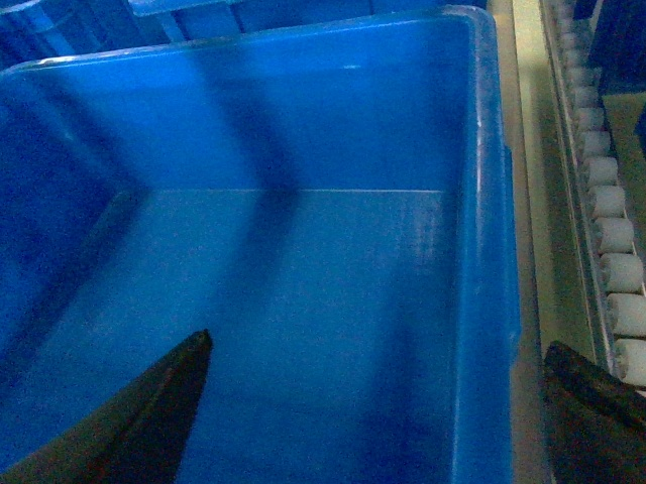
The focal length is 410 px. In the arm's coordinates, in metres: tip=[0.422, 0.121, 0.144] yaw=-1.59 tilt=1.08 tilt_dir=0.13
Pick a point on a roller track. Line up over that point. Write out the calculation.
Roller track: at (612, 232)
Spot straight below the gripper: (423, 435)
Offset right in the image: about 0.168 m
Offset up in the image: about 0.159 m
Image right, in the arm's axes = (cos(yaw), sin(yaw)) = (cos(-1.59), sin(-1.59)) = (-0.019, -1.000)
Image up, in the arm's axes = (-sin(yaw), cos(yaw)) = (1.000, -0.019)
Move = offset right * image right + offset up * image up = 0.168 * (-0.019, -1.000) + 0.159 * (1.000, -0.019) = (0.156, -0.171) m
New position = tip + move = (0.422, 0.121) + (0.156, -0.171) = (0.578, -0.050) m
Length of the move = sqrt(0.156^2 + (-0.171)^2) = 0.231 m
Lined up already (within 0.02 m)? 0.231 >= 0.02, so no
